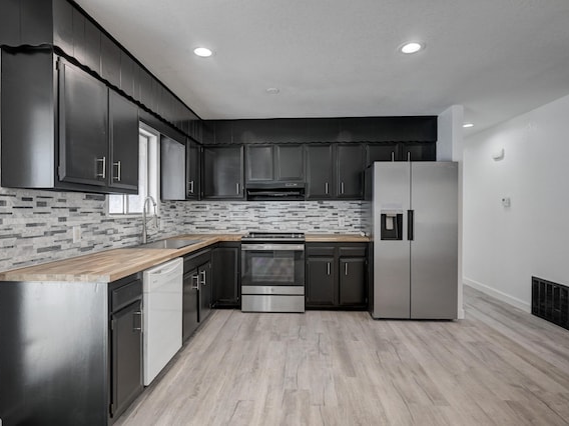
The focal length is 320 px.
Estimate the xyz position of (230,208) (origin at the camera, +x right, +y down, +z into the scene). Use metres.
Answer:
(-0.80, -0.07, 4.81)

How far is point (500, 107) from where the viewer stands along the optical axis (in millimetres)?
3871

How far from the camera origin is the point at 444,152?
4.05 meters

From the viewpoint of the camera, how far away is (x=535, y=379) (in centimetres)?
241

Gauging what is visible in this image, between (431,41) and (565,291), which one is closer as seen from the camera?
(431,41)

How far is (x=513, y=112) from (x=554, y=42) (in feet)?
6.51

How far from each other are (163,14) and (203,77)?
99 cm

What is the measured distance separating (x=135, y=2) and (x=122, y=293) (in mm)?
1736

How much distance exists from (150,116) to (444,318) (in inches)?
151

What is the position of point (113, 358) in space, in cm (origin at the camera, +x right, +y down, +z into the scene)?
(-96, 82, 182)

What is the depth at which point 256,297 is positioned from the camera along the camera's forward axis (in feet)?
13.4

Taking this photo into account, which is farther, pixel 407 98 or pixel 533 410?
pixel 407 98

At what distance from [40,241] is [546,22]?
359 cm

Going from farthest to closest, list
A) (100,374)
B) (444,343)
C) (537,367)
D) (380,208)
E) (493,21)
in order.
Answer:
(380,208)
(444,343)
(537,367)
(493,21)
(100,374)

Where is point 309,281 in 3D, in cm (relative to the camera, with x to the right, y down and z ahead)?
(31, 88, 411)

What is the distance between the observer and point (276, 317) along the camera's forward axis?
388 cm

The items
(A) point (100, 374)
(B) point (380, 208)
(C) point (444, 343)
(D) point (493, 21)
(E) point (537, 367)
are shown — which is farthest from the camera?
(B) point (380, 208)

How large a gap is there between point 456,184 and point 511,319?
1.75 meters

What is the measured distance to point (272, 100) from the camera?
3.68 m

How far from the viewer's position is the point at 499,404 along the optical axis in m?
2.11

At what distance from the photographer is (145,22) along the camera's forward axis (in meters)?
2.13

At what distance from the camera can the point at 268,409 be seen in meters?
2.08

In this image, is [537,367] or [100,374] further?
[537,367]
